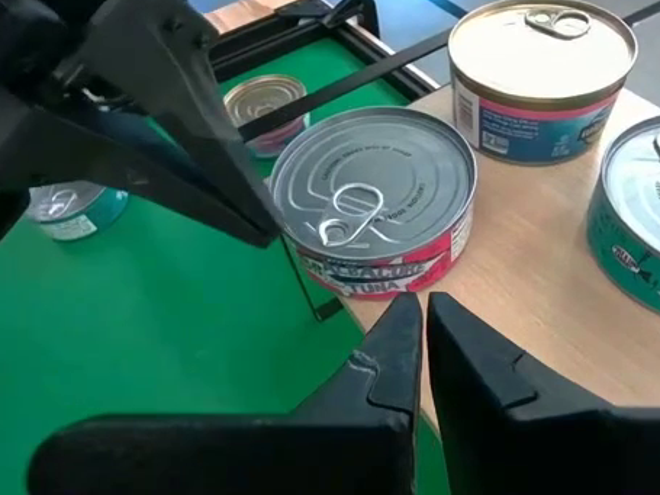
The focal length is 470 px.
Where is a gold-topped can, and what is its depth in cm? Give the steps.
Position in the image: (541, 48)
Edge pixels: (453, 79), (624, 79)
Apparent size = 624 - 453 = 171 px
Actual size ≈ 7.3 cm
Depth = focal length × actual size / apparent size = 470 × 7.3 / 171 = 20.1 cm
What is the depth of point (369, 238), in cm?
17.4
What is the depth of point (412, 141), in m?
0.204
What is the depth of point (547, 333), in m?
0.178
